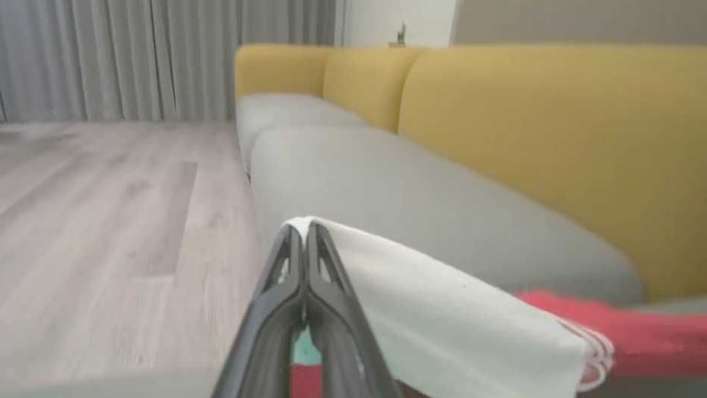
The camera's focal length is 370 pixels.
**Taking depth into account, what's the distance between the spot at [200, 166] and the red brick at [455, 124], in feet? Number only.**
Red brick not found.

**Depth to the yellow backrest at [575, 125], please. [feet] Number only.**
2.7

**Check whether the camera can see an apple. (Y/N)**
N.

